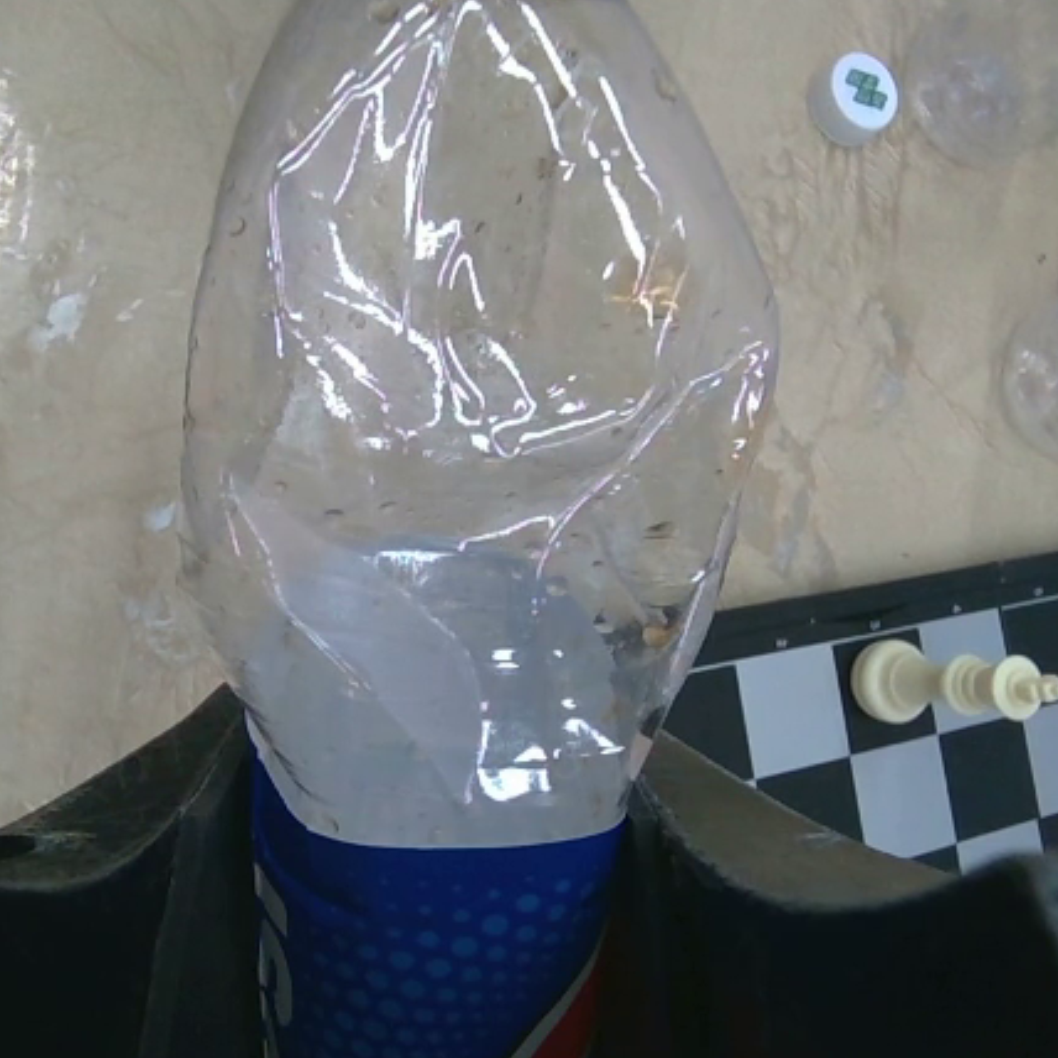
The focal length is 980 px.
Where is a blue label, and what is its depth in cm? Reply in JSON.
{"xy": [426, 975], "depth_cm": 8.6}
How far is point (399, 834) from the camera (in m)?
0.08
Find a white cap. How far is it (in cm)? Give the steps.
Position in the image: (854, 97)
Opposite edges: (816, 124), (890, 75)
Size in pixels = √((890 − 816)² + (124 − 75)²) = 89 px
Physical size ≈ 3.3 cm
Distance from the camera = focal length × physical size ÷ size in pixels = 980 × 3.3 ÷ 89 = 36.3 cm
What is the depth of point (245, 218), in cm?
7.6
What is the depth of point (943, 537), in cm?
34.8
